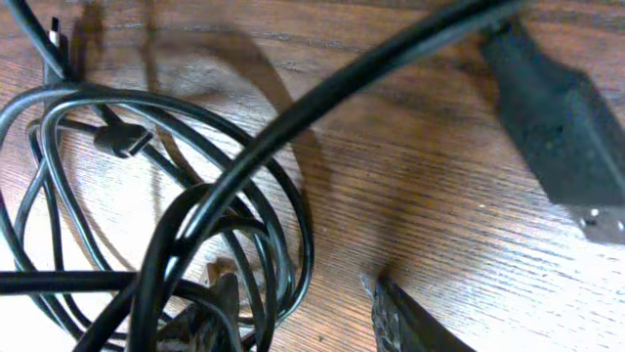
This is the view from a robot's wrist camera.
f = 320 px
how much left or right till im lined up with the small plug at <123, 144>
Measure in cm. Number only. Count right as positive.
-5.8
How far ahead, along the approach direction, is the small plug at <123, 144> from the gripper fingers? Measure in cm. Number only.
2.1
